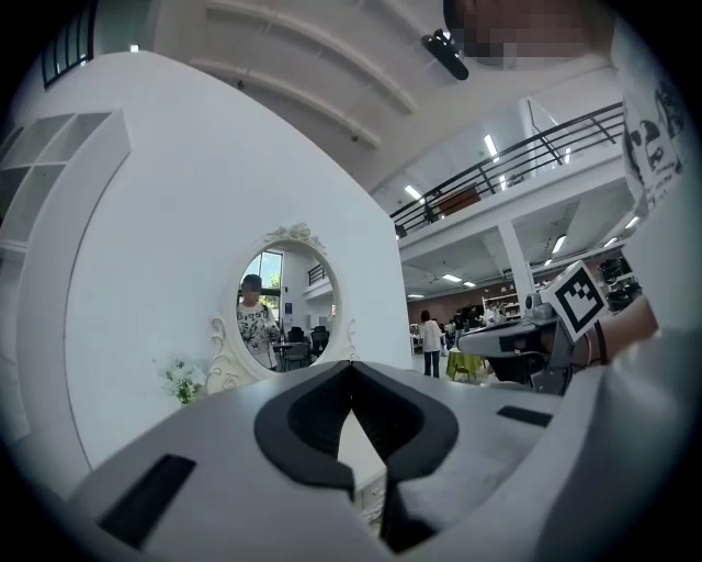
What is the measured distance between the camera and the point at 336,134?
3.252m

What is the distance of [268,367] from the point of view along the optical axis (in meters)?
0.537

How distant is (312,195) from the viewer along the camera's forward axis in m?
0.856

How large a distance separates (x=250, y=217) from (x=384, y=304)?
88.1cm

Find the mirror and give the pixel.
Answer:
(289, 299)

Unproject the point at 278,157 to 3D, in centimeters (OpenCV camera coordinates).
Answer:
(-41.3, -70.6, 76.4)

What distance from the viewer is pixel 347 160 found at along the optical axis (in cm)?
395.1

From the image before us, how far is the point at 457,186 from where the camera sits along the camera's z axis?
2.649 m

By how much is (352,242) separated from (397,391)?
0.962 meters

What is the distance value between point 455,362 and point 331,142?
5.681 metres

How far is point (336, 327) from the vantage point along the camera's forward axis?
763mm

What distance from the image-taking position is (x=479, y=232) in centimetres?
223.8

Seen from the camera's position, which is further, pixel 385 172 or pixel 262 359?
pixel 385 172

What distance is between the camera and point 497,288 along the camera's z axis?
514.9cm

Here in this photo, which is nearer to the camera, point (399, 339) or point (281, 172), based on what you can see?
point (281, 172)

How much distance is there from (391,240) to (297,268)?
88.1cm

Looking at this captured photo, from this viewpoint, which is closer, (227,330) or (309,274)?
(227,330)

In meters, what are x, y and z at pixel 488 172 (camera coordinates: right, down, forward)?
(2.512, -2.007, 2.193)
